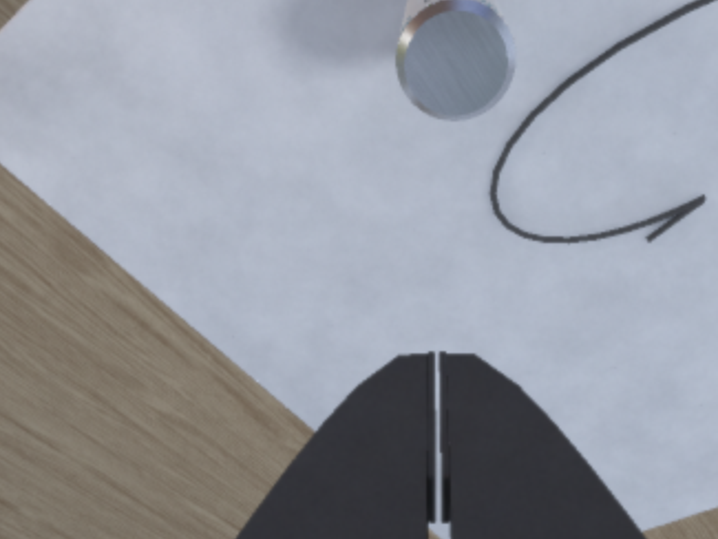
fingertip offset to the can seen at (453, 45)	Right by 8 millimeters, then up by 26 millimeters, then forward by 176 millimeters
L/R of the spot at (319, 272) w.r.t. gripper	Left
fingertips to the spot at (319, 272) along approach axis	320 millimeters
